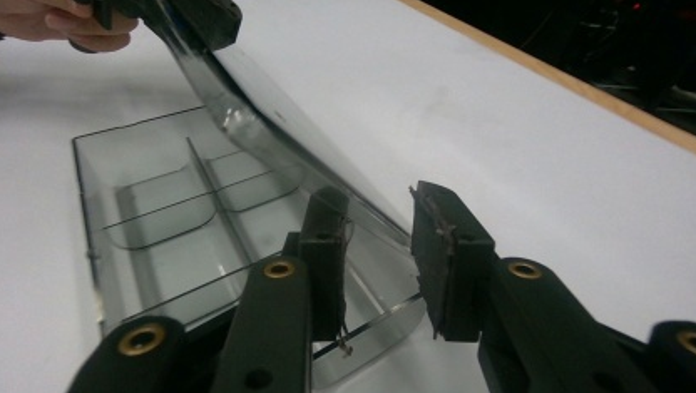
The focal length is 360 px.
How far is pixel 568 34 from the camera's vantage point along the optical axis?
1350 mm

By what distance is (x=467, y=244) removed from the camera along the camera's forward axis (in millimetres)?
73

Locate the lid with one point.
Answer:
(256,129)

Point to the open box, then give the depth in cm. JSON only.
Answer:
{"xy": [159, 216], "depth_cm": 22.0}

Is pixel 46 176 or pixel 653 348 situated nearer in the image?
pixel 653 348

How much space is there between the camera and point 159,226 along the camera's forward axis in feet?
0.710

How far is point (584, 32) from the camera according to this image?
1401mm

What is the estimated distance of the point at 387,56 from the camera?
0.411 m

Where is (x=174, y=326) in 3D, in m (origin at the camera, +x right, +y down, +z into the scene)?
(-0.029, 0.022, 0.060)

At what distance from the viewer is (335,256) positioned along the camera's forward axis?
0.077 metres

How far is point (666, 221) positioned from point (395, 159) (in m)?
0.190

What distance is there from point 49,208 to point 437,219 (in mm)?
259

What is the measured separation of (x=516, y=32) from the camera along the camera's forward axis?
1338mm

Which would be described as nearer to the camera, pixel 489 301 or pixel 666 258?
pixel 489 301

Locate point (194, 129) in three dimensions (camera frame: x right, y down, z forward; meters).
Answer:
(-0.104, -0.045, 0.244)

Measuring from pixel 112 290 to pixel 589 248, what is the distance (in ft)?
0.890

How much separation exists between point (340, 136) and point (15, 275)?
224mm

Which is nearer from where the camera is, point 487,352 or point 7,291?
point 487,352

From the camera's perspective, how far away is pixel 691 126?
4.639 ft
